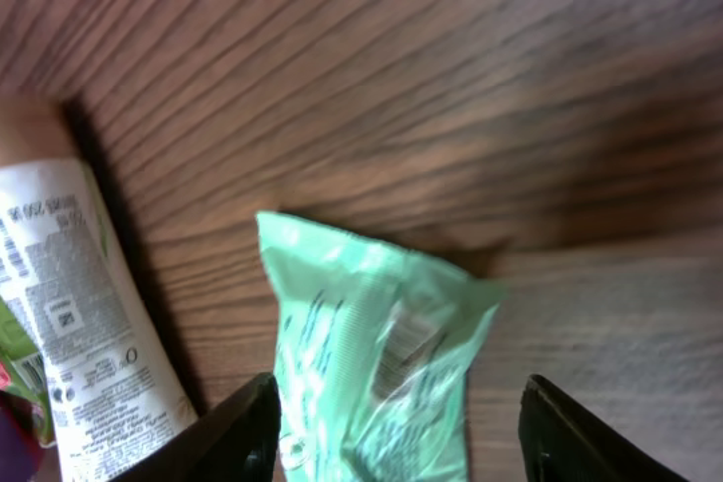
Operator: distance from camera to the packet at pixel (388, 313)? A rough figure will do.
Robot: 0.12m
